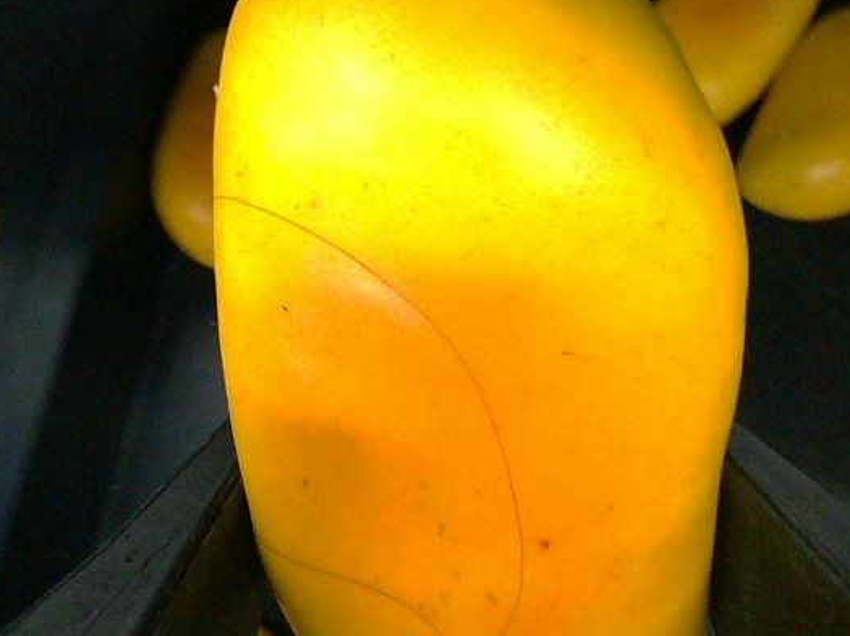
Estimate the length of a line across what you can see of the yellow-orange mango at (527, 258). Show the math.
Real size ≈ 5.5 cm
Endpoints: (216, 258), (745, 258)
Size in pixels = 745 − 216 = 529 px
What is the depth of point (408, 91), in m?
0.06
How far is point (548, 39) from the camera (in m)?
0.06
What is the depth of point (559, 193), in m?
0.06
